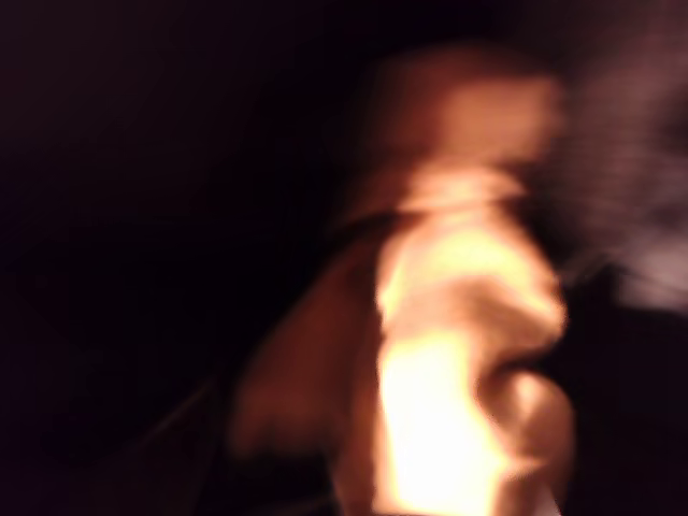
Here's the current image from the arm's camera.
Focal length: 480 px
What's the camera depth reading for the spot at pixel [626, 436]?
0.086 m.
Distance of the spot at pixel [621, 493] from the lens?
0.087 m.
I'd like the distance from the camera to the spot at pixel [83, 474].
0.080 m.
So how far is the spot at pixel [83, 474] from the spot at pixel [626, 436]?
0.092 m.
